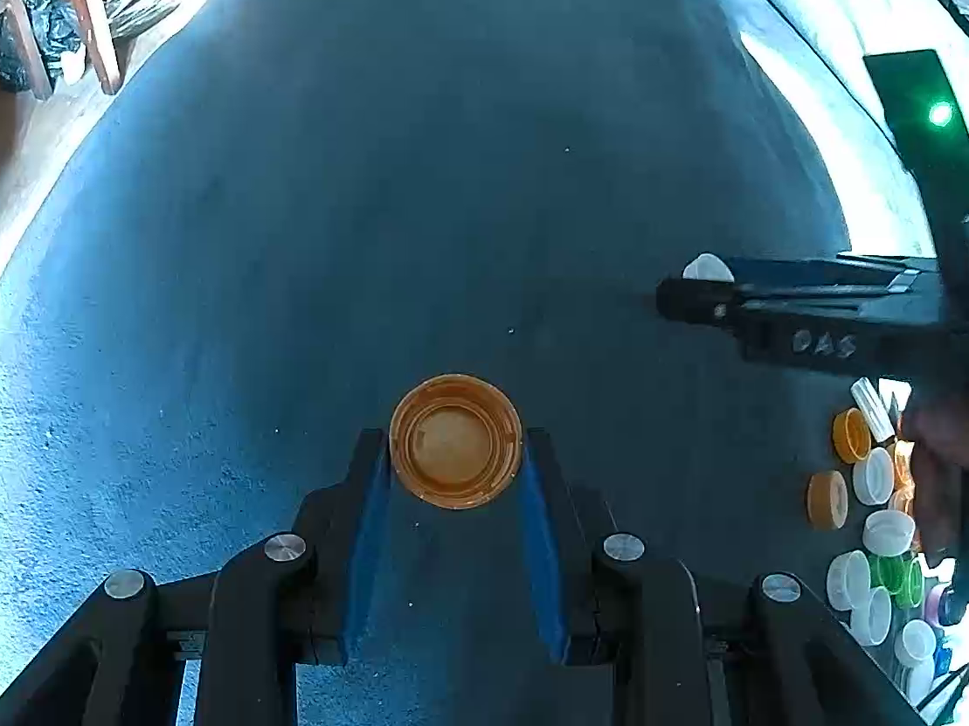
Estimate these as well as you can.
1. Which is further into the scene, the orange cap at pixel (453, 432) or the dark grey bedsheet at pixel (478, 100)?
dark grey bedsheet
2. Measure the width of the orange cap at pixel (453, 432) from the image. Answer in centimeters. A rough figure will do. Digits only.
3
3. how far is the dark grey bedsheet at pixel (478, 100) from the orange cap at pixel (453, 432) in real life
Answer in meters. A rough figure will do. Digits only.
0.18
